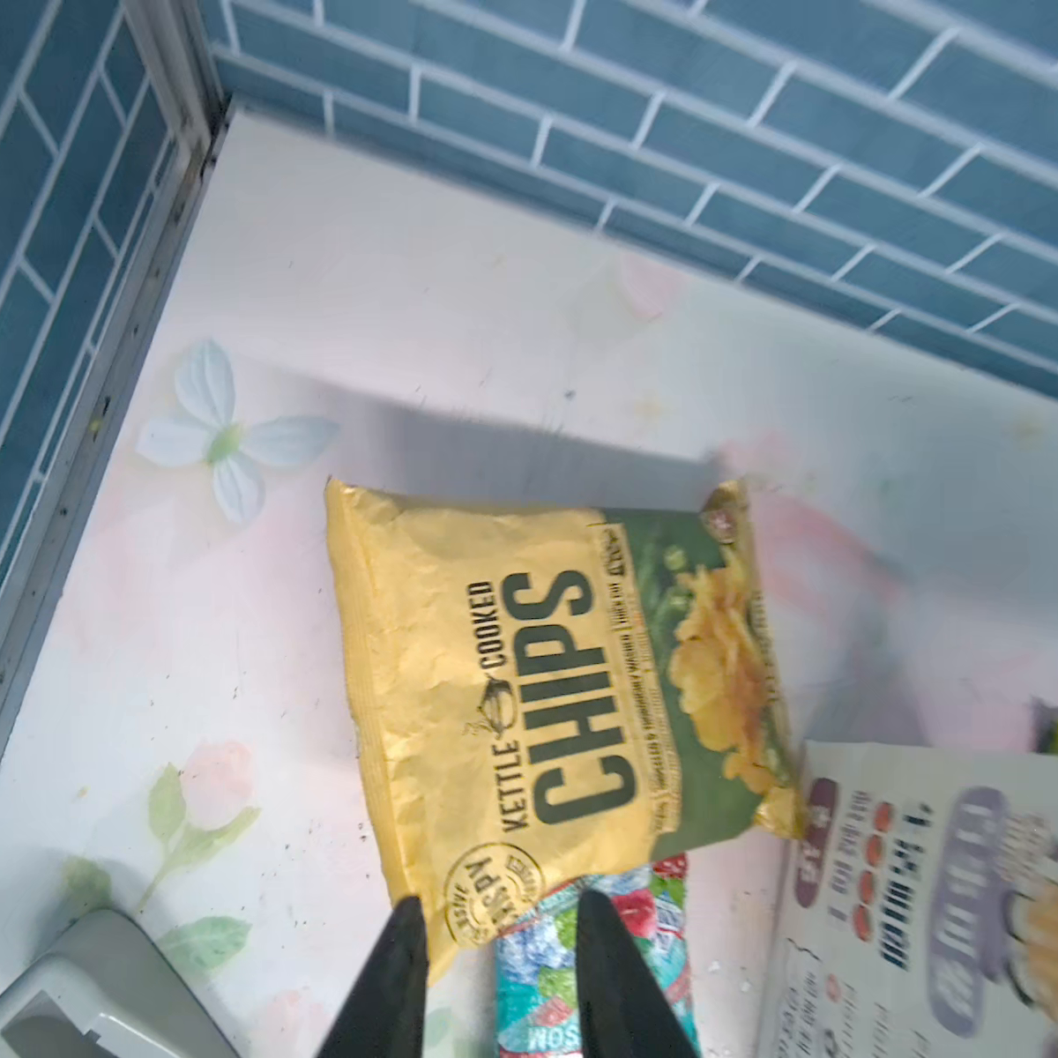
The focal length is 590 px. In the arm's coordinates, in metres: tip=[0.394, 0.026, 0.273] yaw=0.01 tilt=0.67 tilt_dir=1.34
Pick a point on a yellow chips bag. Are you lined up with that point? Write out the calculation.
Yellow chips bag: at (546, 677)
Spot straight below the gripper: (417, 774)
Error right in the picture: about 0.060 m
Error up in the picture: about 0.040 m
Picture right, in the arm's axes = (cos(yaw), sin(yaw)) = (cos(0.01), sin(0.01)) = (1.000, 0.010)
Picture up, in the arm's axes = (-sin(yaw), cos(yaw)) = (-0.010, 1.000)
Move = error right * picture right + error up * picture up = 0.060 * (1.000, 0.010) + 0.040 * (-0.010, 1.000) = (0.060, 0.041) m
Target = tip + move = (0.394, 0.026) + (0.060, 0.041) = (0.454, 0.067) m
Length of the move = sqrt(0.060^2 + 0.041^2) = 0.073 m
Lined up (within 0.02 m)? 0.073 >= 0.02, so no
